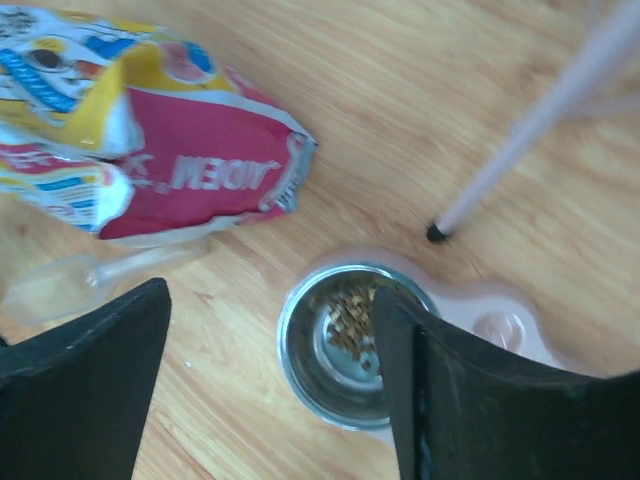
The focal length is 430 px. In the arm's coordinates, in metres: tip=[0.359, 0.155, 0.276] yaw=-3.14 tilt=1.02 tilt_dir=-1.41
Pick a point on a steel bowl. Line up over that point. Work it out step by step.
Steel bowl: pixel (336, 387)
Where the gripper would land: (353, 290)
Error right in the picture ≈ -0.016 m
Error up in the picture ≈ -0.084 m
Picture right, in the arm's axes = (cos(yaw), sin(yaw)) = (cos(-3.14), sin(-3.14)) = (-1.000, -0.002)
Picture up, in the arm's axes = (-sin(yaw), cos(yaw)) = (0.002, -1.000)
Move = error right · picture right + error up · picture up = -0.016 · (-1.000, -0.002) + (-0.084) · (0.002, -1.000) = (0.016, 0.084) m
Goal = tip + move = (0.359, 0.155) + (0.016, 0.084) = (0.375, 0.239) m
Distance to move = √(0.016² + 0.084²) = 0.086 m
Already lined up (within 0.02 m)? 0.086 ≥ 0.02, so no
